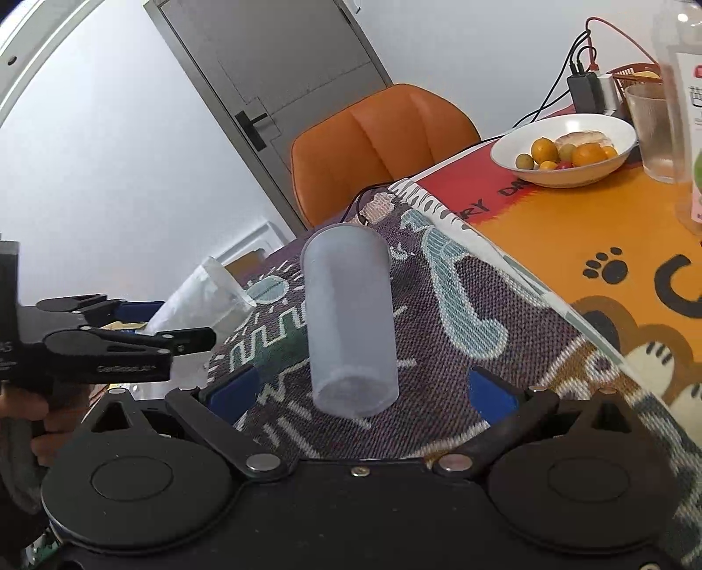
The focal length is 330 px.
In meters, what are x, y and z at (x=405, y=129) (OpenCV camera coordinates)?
(0.111, -0.403, 0.741)

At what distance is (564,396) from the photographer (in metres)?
0.145

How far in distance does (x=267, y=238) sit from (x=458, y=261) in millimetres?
1577

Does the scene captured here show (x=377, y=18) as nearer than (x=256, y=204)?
Yes

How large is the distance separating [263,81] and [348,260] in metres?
1.564

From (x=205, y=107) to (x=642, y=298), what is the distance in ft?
5.871

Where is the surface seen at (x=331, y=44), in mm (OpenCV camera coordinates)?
(-147, -1262, 1318)

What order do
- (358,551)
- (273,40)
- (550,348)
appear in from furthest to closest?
(273,40) → (550,348) → (358,551)

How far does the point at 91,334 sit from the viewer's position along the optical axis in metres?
0.156

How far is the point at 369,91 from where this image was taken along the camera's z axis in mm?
1482

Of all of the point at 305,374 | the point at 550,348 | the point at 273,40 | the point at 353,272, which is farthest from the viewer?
the point at 273,40

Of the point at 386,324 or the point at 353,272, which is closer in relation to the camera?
the point at 386,324

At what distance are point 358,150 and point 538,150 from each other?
515mm

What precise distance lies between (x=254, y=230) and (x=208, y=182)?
371 mm

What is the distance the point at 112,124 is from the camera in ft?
3.970

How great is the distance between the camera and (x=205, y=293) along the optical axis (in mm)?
230

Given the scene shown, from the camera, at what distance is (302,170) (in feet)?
2.353

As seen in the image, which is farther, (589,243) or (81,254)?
(81,254)

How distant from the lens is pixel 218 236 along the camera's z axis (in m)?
1.673

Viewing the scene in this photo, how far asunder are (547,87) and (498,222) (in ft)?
2.114

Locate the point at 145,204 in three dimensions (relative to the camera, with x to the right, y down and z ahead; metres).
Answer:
(-1.181, -0.482, 1.473)

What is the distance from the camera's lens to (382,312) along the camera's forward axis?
0.745 feet

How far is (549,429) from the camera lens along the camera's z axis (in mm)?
76
